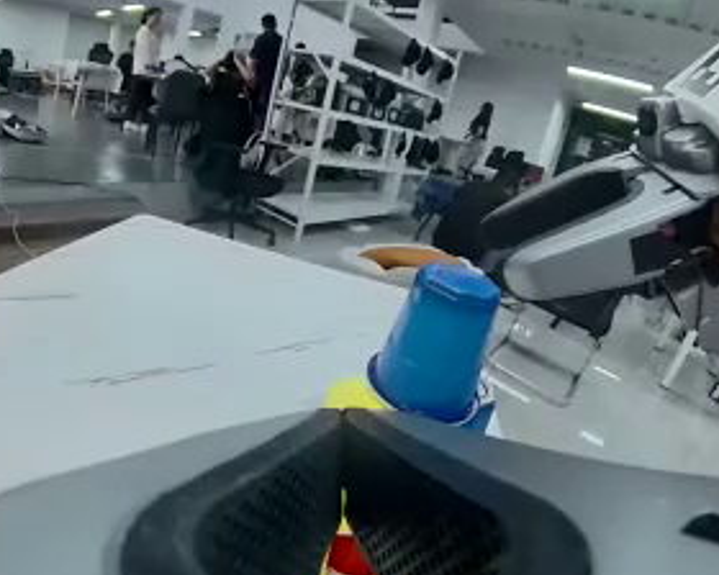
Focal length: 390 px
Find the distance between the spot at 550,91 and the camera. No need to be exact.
around 4.3 meters
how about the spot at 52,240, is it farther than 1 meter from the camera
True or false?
true
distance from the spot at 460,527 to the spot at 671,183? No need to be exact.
around 0.2 meters
